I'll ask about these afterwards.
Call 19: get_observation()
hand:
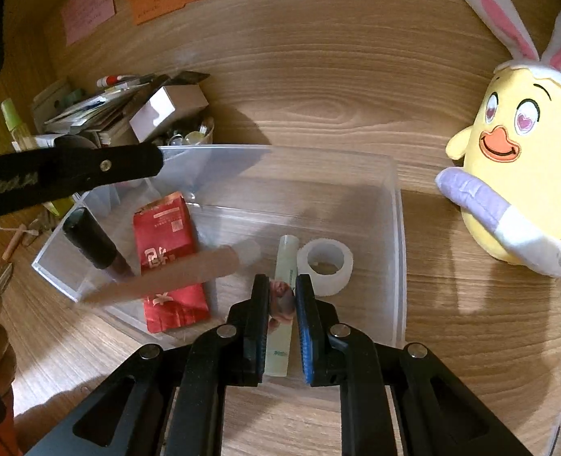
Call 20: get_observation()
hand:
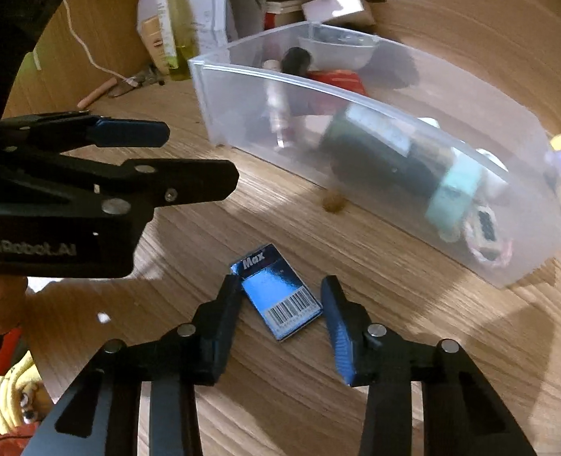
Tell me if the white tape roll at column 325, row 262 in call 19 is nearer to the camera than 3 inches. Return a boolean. false
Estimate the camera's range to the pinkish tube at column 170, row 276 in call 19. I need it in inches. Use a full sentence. From where the picture was taken, the pinkish tube at column 170, row 276 in call 19 is about 7.5 inches away.
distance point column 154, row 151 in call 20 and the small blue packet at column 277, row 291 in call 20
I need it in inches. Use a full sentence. The vector from point column 154, row 151 in call 20 to the small blue packet at column 277, row 291 in call 20 has a length of 6.7 inches.
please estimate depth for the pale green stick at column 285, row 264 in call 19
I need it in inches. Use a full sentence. The scene depth at the pale green stick at column 285, row 264 in call 19 is 7.3 inches.
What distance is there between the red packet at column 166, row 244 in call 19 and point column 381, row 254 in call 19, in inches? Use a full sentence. In the real scene, the red packet at column 166, row 244 in call 19 and point column 381, row 254 in call 19 are separated by 7.4 inches, point to point.
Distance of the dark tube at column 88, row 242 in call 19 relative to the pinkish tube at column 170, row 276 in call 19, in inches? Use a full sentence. Between the pinkish tube at column 170, row 276 in call 19 and the dark tube at column 88, row 242 in call 19, the distance is 2.9 inches.
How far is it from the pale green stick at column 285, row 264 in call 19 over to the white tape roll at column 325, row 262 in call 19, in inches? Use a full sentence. The Euclidean distance from the pale green stick at column 285, row 264 in call 19 to the white tape roll at column 325, row 262 in call 19 measures 1.2 inches.
